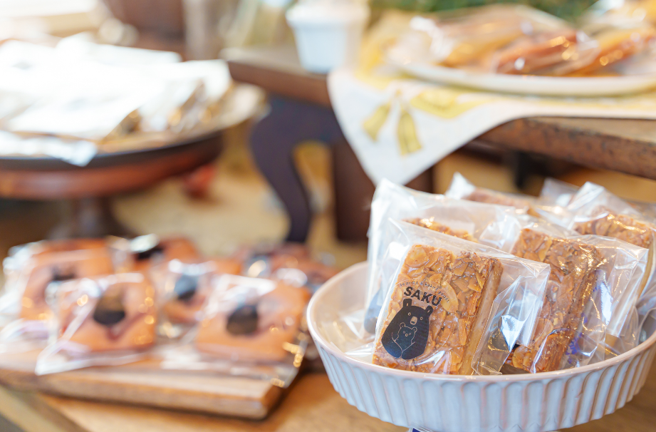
Estimate the packaged pastry on plate at (454, 304)'s real width, not how big it looks in the image. Tell me briefly.
Approximately 0.085 m.
Width of the baked good in bag at (556, 298) greater than 0.02 m? (Y/N)
Y
